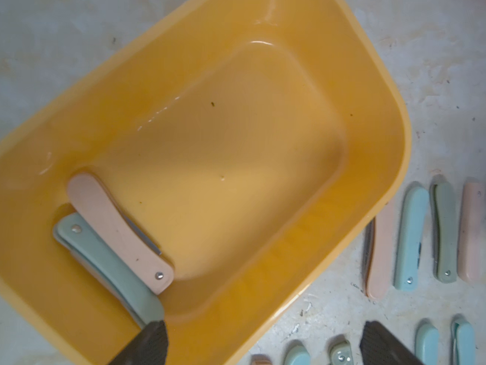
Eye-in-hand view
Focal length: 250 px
Is the pink fruit knife at [119, 232] positioned to the left or right of the gripper in this frame? left
Sideways, where's the green fruit knife at [107, 260] compared to the fingertips (centimeters)? Round it. 10 cm to the left
